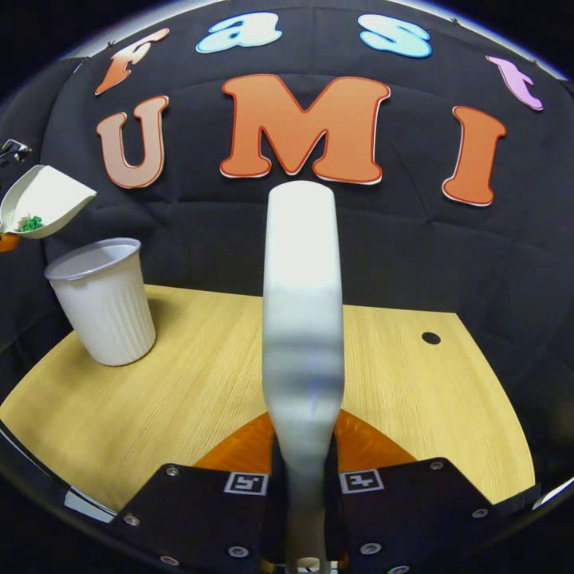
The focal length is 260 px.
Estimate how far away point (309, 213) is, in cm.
11.4
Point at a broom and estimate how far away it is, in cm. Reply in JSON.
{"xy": [301, 303], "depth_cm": 10.5}
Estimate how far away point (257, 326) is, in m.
0.496
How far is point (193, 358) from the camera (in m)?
0.407
